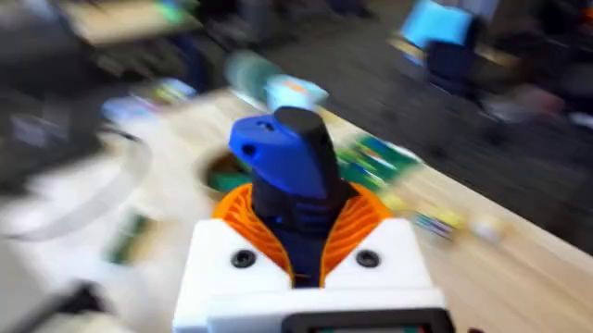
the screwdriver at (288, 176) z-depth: 6.1 in
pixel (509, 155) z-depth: 79.1 in
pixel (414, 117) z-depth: 91.9 in
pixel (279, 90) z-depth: 32.9 in
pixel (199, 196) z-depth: 24.3 in
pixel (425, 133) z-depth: 86.1 in
